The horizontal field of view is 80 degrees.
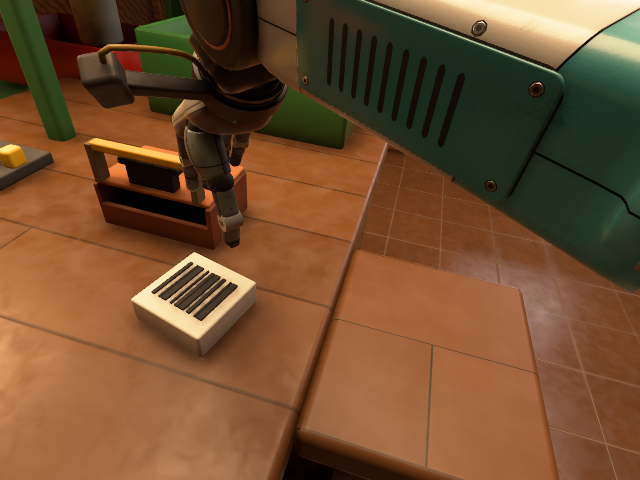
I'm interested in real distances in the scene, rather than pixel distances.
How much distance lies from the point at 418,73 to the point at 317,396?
1.130 feet

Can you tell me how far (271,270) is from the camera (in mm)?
528

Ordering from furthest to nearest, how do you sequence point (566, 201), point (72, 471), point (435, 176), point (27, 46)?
point (435, 176)
point (27, 46)
point (72, 471)
point (566, 201)

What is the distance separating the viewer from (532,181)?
0.112 metres

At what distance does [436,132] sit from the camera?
0.129m

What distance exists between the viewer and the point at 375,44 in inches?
5.11

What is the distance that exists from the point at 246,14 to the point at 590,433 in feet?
5.792

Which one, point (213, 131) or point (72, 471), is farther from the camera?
point (72, 471)

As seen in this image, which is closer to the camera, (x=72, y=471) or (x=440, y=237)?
(x=72, y=471)

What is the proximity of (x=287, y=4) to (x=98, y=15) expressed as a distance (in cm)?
124.5

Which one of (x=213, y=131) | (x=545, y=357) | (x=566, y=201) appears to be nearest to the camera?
(x=566, y=201)

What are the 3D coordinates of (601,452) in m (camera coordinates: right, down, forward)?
(0.981, 0.740, 1.326)

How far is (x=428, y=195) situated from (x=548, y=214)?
8.450 feet

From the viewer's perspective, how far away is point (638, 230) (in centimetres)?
9.3

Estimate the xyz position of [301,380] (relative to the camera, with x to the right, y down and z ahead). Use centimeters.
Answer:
(-2.0, 14.9, 40.4)

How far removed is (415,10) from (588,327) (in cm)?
211.7

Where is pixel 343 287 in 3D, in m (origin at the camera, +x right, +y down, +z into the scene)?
(0.032, 0.065, 0.521)

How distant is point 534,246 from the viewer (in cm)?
223.5

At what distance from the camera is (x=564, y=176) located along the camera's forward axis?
0.105m

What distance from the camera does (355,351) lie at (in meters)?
0.437

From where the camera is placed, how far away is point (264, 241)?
57.5 centimetres

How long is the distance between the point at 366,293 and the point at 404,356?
101 millimetres

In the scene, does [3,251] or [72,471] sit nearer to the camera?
[72,471]
